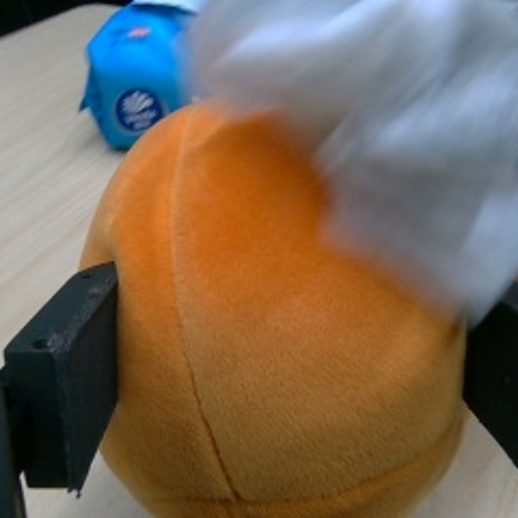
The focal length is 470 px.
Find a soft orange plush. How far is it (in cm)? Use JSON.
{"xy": [290, 415], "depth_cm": 7.0}
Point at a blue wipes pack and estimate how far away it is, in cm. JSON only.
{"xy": [141, 87], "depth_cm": 28.0}
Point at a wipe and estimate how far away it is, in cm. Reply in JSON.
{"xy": [400, 80], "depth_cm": 5.9}
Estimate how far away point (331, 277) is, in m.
0.073
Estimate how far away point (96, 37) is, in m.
0.286
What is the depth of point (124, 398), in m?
0.082
